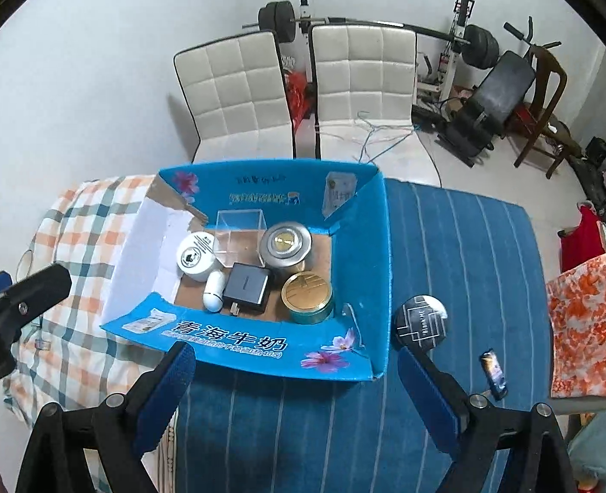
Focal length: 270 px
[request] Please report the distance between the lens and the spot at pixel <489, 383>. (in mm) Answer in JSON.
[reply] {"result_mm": 279}
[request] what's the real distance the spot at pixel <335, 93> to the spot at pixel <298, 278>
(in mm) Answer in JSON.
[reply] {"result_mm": 858}
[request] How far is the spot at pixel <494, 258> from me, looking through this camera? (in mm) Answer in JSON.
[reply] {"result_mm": 367}
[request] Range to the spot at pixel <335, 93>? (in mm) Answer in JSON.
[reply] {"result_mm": 898}
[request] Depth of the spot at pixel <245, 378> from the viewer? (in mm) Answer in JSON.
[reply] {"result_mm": 319}
